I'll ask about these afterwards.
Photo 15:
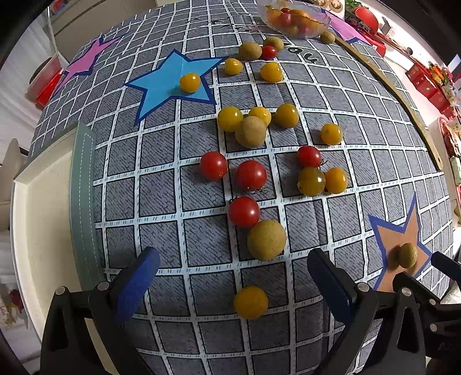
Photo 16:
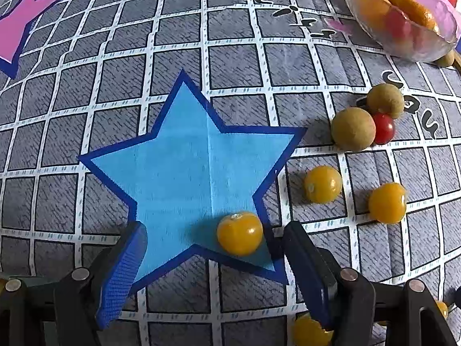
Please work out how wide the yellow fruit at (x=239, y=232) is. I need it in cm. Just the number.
2.1
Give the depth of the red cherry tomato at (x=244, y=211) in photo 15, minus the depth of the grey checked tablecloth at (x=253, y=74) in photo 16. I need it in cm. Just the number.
-4.0
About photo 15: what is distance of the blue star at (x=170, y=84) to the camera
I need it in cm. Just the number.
15.6
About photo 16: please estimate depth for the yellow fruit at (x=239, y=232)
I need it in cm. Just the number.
10.7
